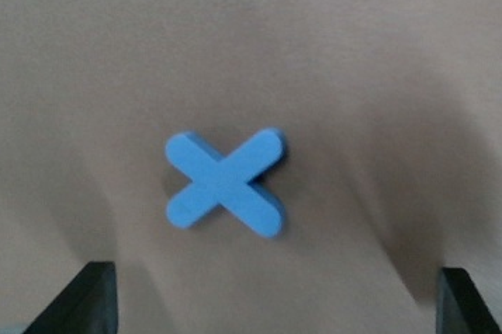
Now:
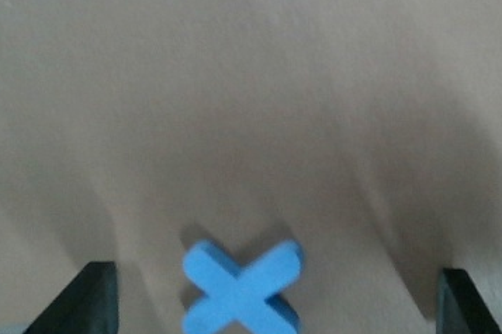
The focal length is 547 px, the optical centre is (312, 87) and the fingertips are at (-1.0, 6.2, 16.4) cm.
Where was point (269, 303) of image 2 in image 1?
[251, 186]
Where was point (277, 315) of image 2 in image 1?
[260, 197]
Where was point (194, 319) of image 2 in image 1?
[178, 204]
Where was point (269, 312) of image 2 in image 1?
[252, 195]
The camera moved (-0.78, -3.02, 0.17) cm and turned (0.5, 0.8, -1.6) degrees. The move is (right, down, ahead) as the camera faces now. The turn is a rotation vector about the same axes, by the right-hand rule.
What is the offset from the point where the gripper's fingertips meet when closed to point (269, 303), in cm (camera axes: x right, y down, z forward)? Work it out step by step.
In image 1: (251, 186)
Lens distortion: small
With the camera's turn undone = (251, 186) rotated by (-0.5, -0.8, 1.6) degrees = (240, 189)
Shift in y = 189 − 303 = -114 px
Pixels from centre = 189 − 87 = 102 px
Depth = (focal length × move down − pixels from centre × move ahead) / shift = (547 × (-3.02) − 102 × 0.17) / (-114) = (-1651.94 − 17.34) / (-114) = -1669.28 / (-114) = 14.6 cm
Right of the camera = (x − centre x) × depth / focal length = (269 − 312) × 14.6 / 547 = -1.1 cm
Down from the camera = (y − centre y) × depth / focal length = (303 − 87) × 14.6 / 547 = 5.8 cm
From the fingertips = (right, down, depth) − fingertips = (-1.1, 5.8, 14.6) − (-1.0, 6.2, 16.4) = (-0.1, -0.4, -1.8) cm
Would closing now pinch that exact spot? yes
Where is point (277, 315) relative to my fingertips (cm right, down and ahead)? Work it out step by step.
In image 1: (260, 197)
Lens distortion: small
With the camera's turn undone = (260, 197) rotated by (-0.5, -0.8, 1.6) degrees = (249, 201)
Shift in y = 201 − 315 = -114 px
Pixels from centre = 201 − 87 = 114 px
Depth = (focal length × move down − pixels from centre × move ahead) / shift = (547 × (-3.02) − 114 × 0.17) / (-114) = (-1651.94 − 19.38) / (-114) = -1671.32 / (-114) = 14.7 cm
Right of the camera = (x − centre x) × depth / focal length = (277 − 312) × 14.7 / 547 = -0.9 cm
Down from the camera = (y − centre y) × depth / focal length = (315 − 87) × 14.7 / 547 = 6.1 cm
From the fingertips = (right, down, depth) − fingertips = (-0.9, 6.1, 14.7) − (-1.0, 6.2, 16.4) = (0.1, -0.1, -1.7) cm
Would closing now pinch that exact spot? yes
